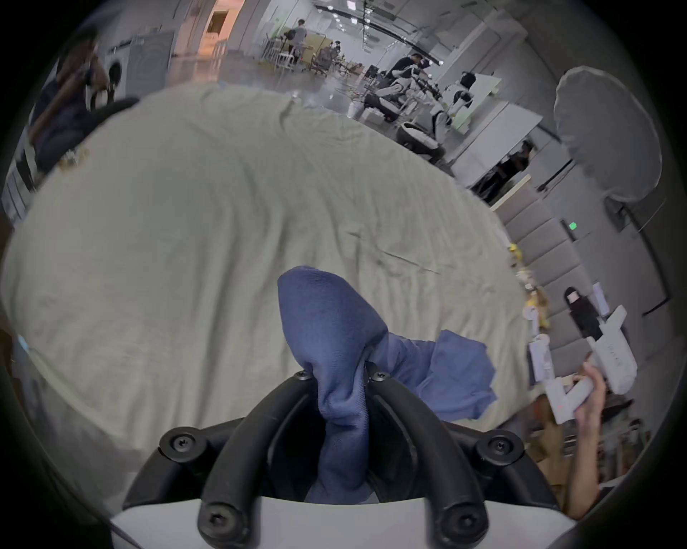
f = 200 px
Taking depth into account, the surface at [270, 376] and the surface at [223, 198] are 25.8 cm apart.
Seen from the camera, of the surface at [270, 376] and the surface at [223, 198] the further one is the surface at [223, 198].
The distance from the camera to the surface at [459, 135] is 283.3 cm.
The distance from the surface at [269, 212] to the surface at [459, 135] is 426.1 cm.
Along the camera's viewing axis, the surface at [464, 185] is 249.8 cm out.
